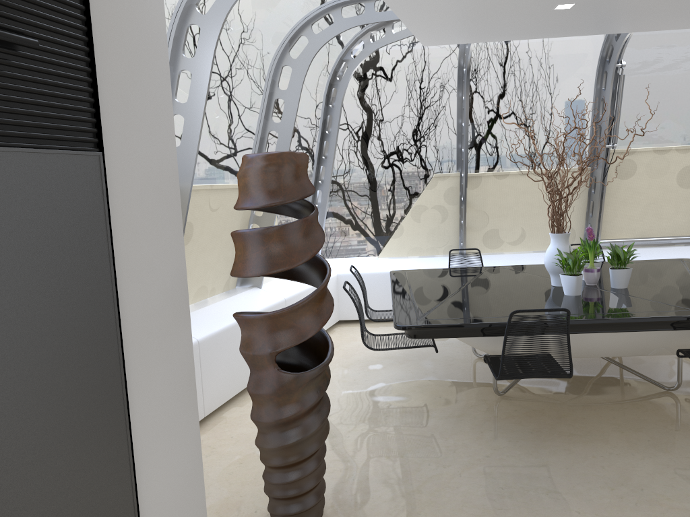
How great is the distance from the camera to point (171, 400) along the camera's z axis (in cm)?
225

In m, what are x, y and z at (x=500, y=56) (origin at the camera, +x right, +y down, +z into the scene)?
(1.71, -2.22, 6.54)

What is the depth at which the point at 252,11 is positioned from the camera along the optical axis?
4578 mm

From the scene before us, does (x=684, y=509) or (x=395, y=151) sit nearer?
(x=684, y=509)

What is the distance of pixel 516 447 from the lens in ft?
12.1

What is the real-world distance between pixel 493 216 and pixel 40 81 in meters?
6.24

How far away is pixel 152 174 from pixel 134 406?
32.3 inches

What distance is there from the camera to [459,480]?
131 inches

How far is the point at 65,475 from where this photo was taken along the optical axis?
5.67ft

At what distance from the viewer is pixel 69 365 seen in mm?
1746

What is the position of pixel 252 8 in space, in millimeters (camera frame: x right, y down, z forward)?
(-705, -1904, 4544)

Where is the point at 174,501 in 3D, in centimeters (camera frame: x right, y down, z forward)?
(-65, 92, 227)

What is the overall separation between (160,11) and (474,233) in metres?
5.72

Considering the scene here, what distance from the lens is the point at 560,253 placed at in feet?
14.7

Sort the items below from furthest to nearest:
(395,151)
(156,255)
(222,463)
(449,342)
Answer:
(395,151)
(449,342)
(222,463)
(156,255)

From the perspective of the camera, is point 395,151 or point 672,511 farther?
point 395,151

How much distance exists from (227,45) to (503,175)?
380cm

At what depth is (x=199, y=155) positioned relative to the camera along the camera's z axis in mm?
4656

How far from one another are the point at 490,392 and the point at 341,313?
9.26 ft

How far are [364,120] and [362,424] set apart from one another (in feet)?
13.0

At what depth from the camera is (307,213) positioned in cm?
298

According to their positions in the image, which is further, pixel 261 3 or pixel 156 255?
pixel 261 3

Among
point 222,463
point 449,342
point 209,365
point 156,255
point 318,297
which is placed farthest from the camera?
point 449,342
